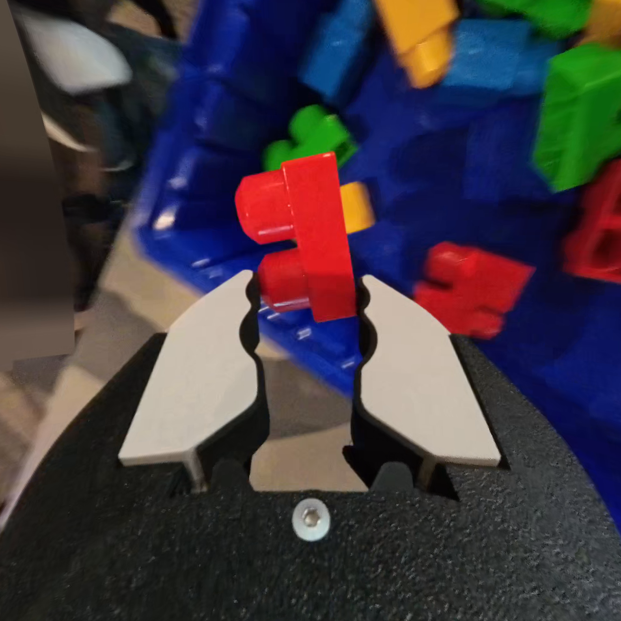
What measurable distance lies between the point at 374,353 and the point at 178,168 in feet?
0.513

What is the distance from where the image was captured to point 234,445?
6.8 centimetres

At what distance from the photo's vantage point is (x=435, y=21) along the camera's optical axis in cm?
16.9

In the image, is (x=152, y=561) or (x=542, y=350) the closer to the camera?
(x=152, y=561)

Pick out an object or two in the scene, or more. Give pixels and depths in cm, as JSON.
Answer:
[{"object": "red two-stud block", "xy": [310, 233], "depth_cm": 11.8}, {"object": "blue bin", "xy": [219, 94], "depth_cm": 15.9}]

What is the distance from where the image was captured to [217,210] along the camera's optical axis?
221mm

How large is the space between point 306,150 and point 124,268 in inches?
8.96

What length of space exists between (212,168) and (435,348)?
0.554ft

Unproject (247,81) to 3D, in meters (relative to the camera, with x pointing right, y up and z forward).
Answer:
(-0.035, 0.125, 0.169)

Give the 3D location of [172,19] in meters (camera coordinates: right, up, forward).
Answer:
(-0.201, 0.424, 0.447)

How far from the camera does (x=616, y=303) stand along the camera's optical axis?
216mm

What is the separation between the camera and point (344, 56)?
0.612 ft

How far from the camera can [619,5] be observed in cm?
13.0

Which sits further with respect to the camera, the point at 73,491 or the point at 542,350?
the point at 542,350

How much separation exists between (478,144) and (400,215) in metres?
0.066

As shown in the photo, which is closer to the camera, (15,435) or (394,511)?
(394,511)

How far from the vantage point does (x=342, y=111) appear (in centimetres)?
22.3

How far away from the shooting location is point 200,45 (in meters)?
0.147
